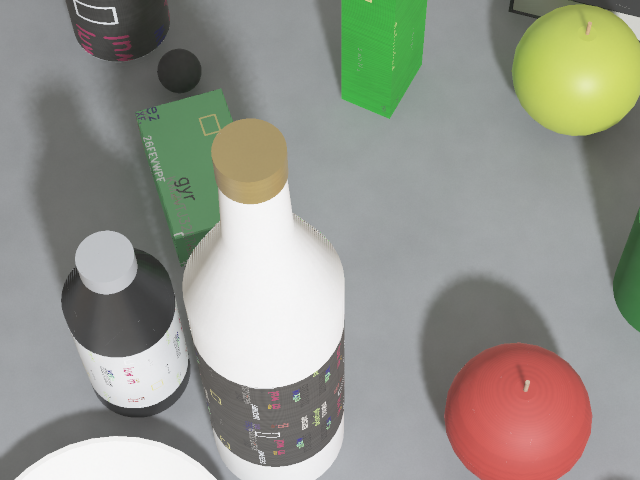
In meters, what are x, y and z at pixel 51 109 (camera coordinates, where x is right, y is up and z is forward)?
(-0.179, 0.087, 0.924)

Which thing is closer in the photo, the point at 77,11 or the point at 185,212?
the point at 185,212

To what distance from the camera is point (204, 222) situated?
2.750 ft

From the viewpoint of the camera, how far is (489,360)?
0.759 m

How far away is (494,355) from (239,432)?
0.147m

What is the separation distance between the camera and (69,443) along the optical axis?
81.0cm

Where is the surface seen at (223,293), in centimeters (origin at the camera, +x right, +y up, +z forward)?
(-4.3, -2.4, 61.5)

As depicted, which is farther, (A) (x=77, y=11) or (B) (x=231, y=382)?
(A) (x=77, y=11)

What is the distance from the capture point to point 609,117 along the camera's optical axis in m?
0.865

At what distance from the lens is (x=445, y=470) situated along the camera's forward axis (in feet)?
2.621

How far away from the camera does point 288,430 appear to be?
71.4cm

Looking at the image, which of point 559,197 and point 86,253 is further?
point 559,197

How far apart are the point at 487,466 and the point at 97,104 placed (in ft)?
1.198

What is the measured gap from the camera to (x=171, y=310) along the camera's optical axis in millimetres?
744

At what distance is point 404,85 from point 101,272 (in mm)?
296

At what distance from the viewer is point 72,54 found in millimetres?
946

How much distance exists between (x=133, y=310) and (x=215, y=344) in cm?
10.0
